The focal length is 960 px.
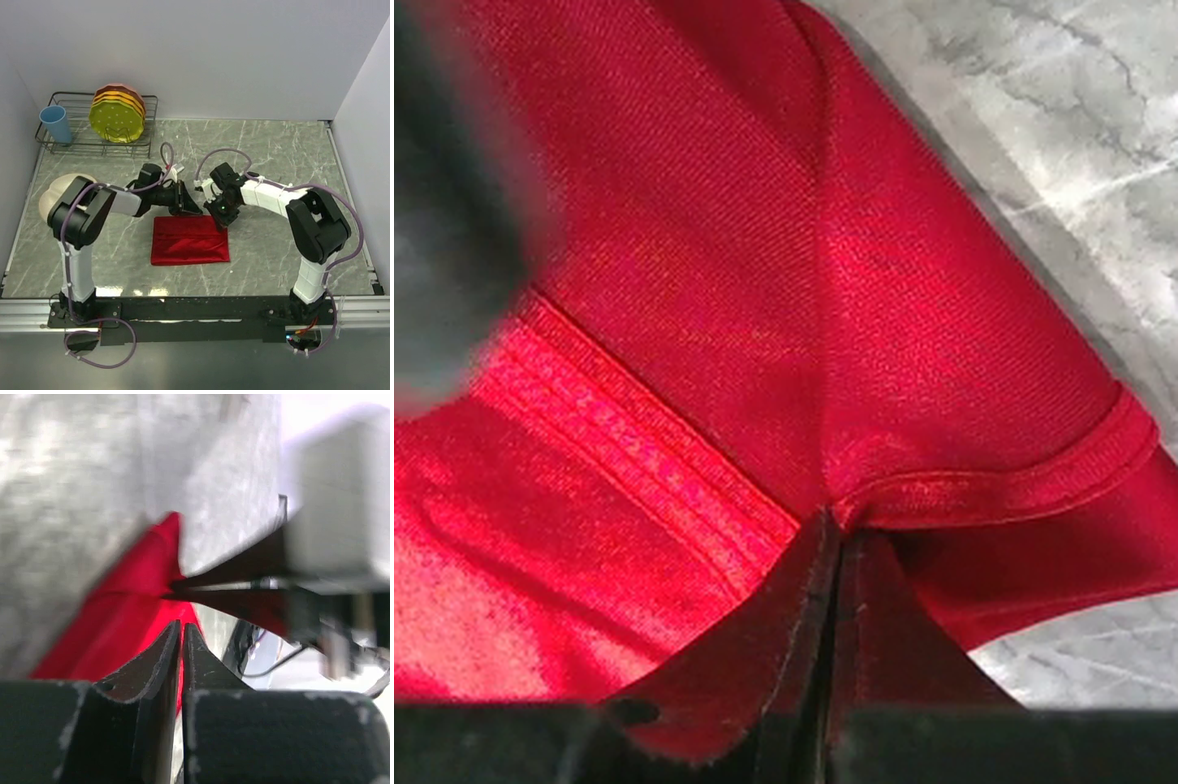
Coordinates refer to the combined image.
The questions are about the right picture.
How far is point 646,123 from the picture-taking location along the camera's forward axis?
0.118 m

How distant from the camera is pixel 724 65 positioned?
11.2cm

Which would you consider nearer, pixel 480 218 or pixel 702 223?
pixel 480 218

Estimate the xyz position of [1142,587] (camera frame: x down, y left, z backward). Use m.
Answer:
(0.027, -0.048, -0.125)

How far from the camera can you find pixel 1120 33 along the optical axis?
10.5cm

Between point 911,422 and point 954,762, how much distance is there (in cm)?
9.2

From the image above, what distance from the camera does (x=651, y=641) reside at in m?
0.176

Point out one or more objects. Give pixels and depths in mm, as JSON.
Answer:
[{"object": "bright red satin napkin", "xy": [813, 303], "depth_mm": 123}]

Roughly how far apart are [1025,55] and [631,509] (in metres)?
0.093

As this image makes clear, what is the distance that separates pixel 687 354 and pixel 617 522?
0.038m

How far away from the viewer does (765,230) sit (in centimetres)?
12.1

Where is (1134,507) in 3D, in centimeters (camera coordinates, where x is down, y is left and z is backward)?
(1.5, -4.5, -11.8)

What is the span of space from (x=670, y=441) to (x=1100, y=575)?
0.066 metres

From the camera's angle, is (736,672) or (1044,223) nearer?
(736,672)

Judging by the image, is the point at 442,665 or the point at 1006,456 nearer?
the point at 1006,456

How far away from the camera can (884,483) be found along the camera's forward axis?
0.129m

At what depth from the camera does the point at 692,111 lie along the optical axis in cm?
11.5

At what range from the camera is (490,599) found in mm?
182
